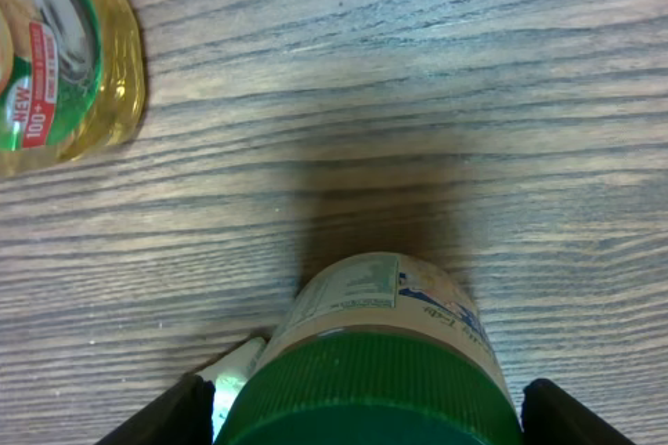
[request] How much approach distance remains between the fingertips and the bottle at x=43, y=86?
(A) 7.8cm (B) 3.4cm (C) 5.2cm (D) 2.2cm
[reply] B
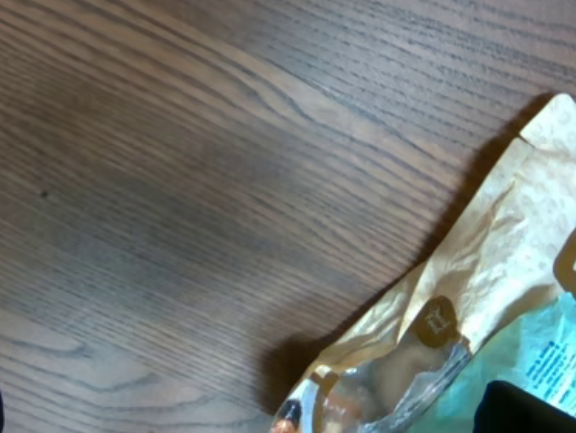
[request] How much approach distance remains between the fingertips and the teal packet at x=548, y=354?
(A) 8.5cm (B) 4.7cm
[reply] A
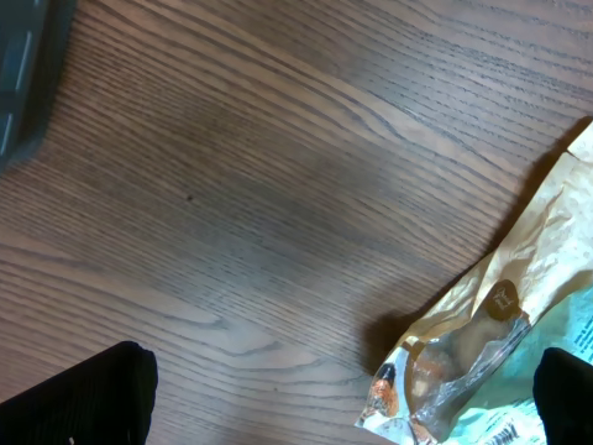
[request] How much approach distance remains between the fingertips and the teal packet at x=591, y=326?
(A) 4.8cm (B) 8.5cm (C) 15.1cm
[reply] B
